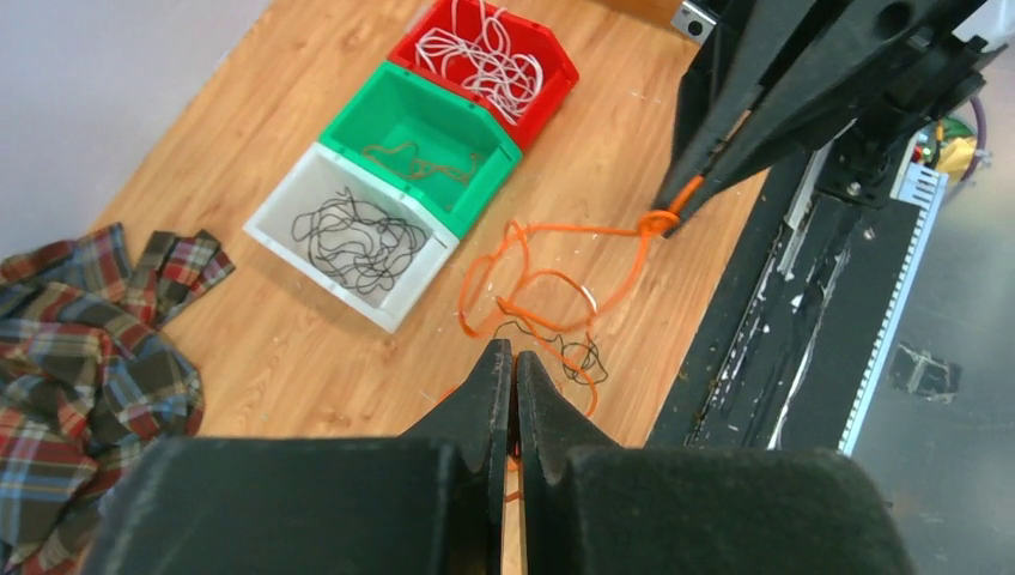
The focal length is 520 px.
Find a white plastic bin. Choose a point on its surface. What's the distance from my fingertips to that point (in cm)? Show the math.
Where the fingertips would meet: pixel (514, 357), depth ≈ 14.9 cm
White plastic bin: pixel (336, 221), depth ≈ 58.5 cm
Ahead = object depth - fingertip depth = 58.5 - 14.9 = 43.6 cm
Right of the fingertips ≈ -20.3 cm
Down from the fingertips ≈ -10.0 cm
Distance = √(ahead² + right² + down²) = √(43.6² + (-20.3)² + (-10.0)²) = 49.1 cm
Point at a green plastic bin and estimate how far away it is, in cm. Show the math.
Location: (403, 114)
Edges: (356, 94), (495, 190)
Size in pixels = √((495 - 356)² + (190 - 94)²) = 169 px
Actual size ≈ 18.4 cm
Depth = focal length × actual size / size in pixels = 520 × 18.4 / 169 = 56.6 cm
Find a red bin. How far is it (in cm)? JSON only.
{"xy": [534, 41], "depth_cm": 57.7}
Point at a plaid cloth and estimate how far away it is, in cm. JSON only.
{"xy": [99, 386], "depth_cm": 54.2}
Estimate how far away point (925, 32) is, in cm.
15.8
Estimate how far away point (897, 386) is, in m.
0.482
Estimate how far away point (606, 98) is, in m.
0.617
